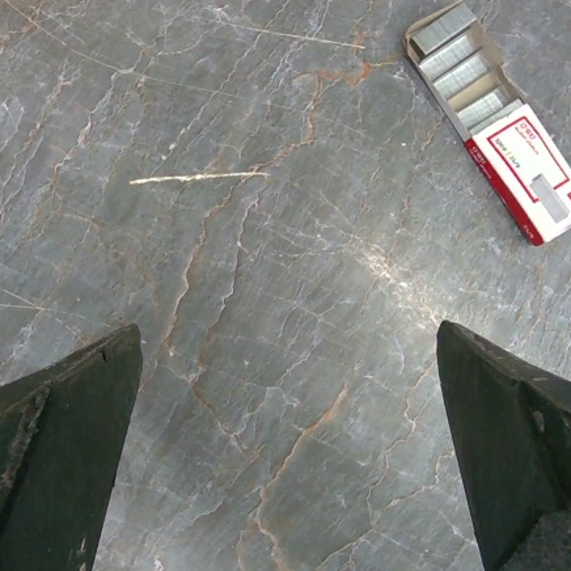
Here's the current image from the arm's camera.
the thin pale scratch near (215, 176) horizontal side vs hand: left
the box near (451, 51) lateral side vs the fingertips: right
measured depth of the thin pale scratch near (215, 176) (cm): 26.3
